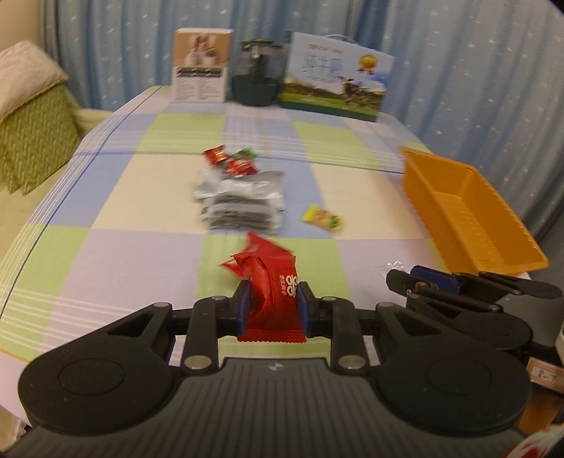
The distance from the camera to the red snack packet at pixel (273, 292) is 5.5 inches.
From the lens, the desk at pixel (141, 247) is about 10.0 inches away.
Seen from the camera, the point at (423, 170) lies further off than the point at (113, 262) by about 7.1 inches.
